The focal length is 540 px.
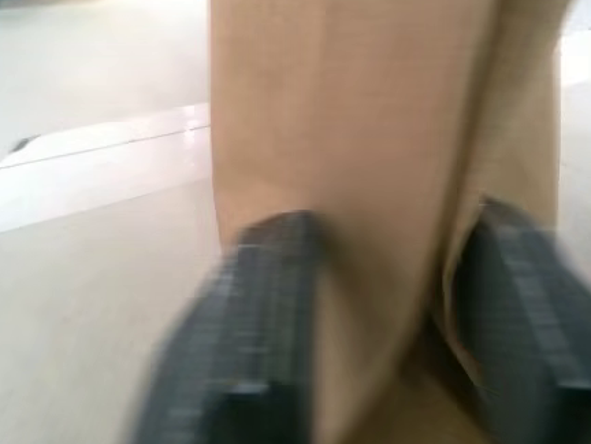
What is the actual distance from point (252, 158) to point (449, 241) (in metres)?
0.054

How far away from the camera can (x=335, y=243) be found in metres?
0.089

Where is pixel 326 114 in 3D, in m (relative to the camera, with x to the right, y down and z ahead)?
(0.005, -0.017, 0.086)

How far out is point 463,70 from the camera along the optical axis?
66mm

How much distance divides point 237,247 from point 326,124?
1.04 inches

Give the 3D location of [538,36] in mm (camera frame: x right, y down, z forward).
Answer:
(29, -22, 62)

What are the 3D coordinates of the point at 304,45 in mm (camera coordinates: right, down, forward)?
(2, -29, 88)

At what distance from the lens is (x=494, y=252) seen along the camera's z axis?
68 millimetres

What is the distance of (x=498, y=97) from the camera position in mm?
67

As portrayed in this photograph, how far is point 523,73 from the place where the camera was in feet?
0.212

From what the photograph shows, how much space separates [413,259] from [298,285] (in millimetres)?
21

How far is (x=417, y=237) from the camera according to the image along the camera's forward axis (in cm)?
7.8

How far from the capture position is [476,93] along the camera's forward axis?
0.221ft

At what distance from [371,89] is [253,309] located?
0.036 meters

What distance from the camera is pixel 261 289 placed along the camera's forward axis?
0.219ft

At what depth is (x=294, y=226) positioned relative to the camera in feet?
0.249
